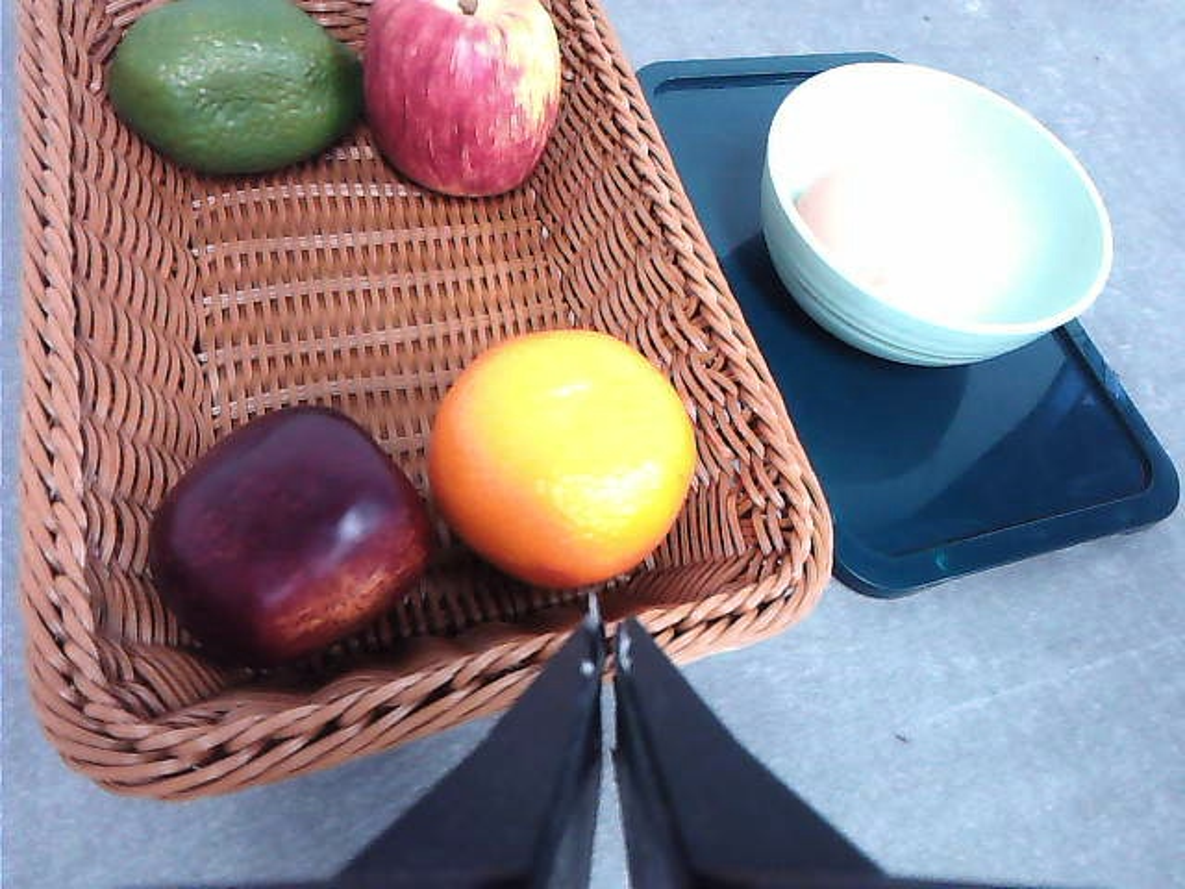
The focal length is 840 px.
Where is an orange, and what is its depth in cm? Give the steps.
Position in the image: (561, 454)
Opposite edges: (471, 365), (653, 547)
Size in the image = sqrt((653 - 471)^2 + (547 - 365)^2) = 257 px
Real size ≈ 7.3 cm
Depth = focal length * real size / size in the image = 840 * 7.3 / 257 = 23.9 cm
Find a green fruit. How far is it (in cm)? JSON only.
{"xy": [232, 84], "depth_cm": 28.0}
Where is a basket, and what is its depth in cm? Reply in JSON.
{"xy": [195, 304], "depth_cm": 28.7}
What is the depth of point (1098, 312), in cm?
39.7
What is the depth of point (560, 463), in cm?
22.0
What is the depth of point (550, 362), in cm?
23.4
